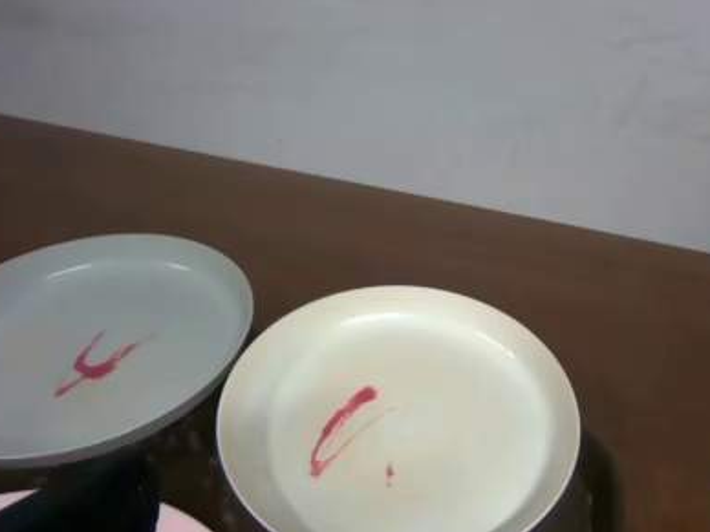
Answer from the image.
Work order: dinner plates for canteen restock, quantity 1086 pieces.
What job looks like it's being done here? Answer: It looks like plates with red smears are being handled, possibly to be cleaned.
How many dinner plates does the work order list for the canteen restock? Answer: The work order lists 1086 pieces.
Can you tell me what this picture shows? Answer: Pale round plates, two of them with red smears, sit on a dark brown surface in front of a plain light wall, with part of a pink item at the bottom left edge.
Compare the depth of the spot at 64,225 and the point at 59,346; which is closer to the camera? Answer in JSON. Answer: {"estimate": "point at 59,346"}
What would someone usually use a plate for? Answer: A plate is normally used for serving and eating food.
